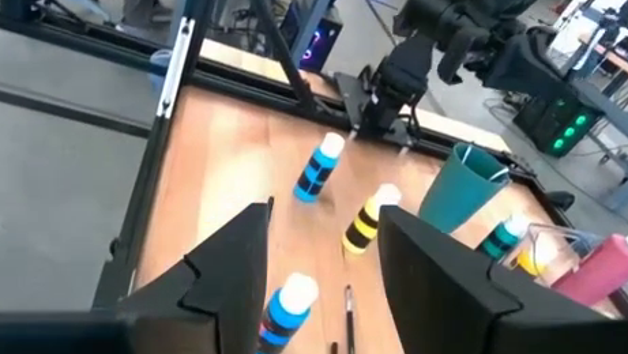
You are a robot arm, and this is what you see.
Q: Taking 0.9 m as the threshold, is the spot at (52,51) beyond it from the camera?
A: yep
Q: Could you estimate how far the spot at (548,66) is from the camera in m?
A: 0.455
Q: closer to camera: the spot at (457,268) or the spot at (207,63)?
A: spot at (457,268)
